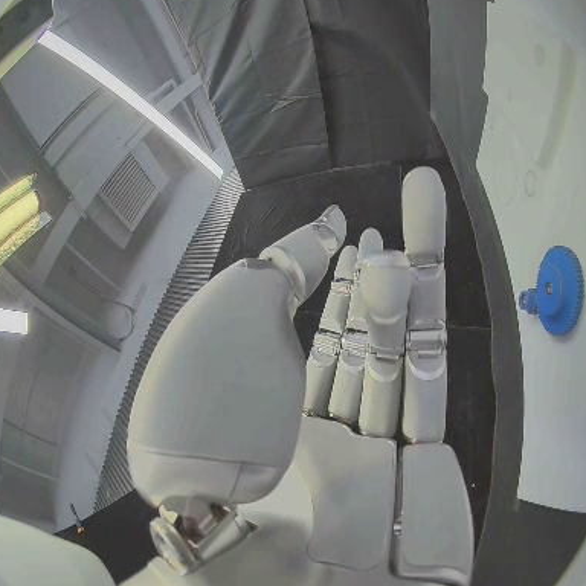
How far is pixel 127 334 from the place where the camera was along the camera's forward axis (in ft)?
5.302

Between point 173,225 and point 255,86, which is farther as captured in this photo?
point 173,225

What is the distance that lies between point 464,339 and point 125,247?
252.7cm

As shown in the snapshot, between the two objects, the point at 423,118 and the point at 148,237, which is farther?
the point at 148,237

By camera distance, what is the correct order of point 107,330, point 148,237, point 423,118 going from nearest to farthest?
1. point 423,118
2. point 107,330
3. point 148,237

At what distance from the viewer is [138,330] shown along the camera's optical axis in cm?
164.0

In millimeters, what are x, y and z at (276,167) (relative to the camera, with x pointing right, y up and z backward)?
(-115, 742, -1419)

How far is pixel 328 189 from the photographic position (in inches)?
48.89

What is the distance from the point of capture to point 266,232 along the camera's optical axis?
1.324 meters

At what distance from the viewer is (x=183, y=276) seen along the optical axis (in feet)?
5.407

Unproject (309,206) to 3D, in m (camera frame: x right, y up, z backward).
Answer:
(0.101, 0.430, -1.249)

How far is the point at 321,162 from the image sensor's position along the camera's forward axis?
1300 millimetres

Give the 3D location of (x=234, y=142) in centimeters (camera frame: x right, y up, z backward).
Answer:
(-42.8, 89.0, -134.5)

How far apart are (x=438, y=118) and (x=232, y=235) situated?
138.3cm

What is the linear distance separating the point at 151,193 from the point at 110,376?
1.461 meters

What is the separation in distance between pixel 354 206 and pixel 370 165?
12.80 inches

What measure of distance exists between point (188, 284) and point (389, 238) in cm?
146.6

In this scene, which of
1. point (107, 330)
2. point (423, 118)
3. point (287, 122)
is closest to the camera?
point (423, 118)

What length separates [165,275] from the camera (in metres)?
1.854

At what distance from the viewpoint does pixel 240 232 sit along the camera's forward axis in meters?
1.461

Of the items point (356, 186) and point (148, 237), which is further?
point (148, 237)

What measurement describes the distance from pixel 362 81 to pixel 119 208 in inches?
82.16

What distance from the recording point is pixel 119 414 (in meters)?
1.204
